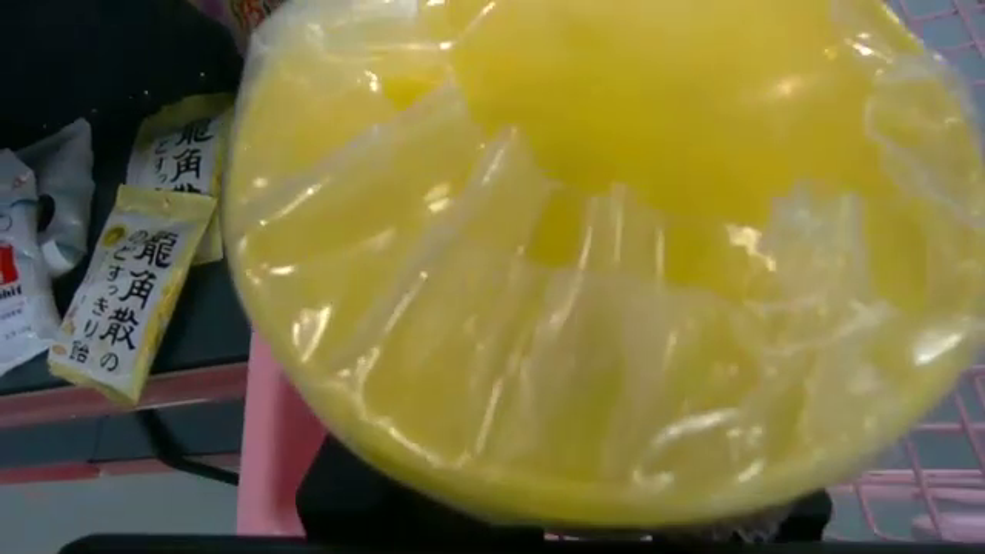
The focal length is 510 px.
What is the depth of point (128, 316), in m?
0.438
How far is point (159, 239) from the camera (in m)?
0.456
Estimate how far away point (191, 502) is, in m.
0.894
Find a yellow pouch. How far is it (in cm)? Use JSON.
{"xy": [103, 348], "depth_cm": 43.5}
